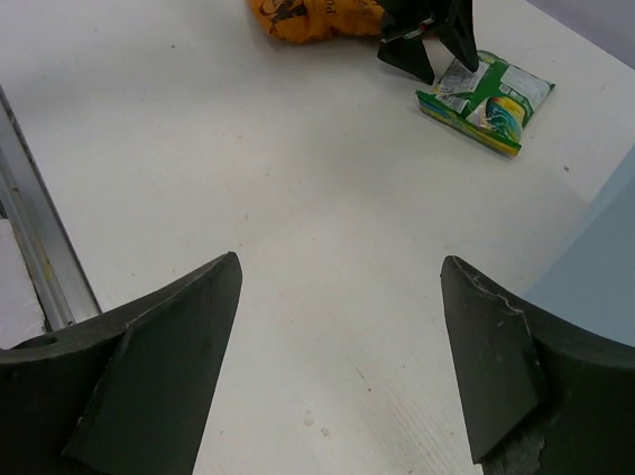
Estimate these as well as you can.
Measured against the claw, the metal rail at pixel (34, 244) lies left.
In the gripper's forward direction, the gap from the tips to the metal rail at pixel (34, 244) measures 0.17 metres.
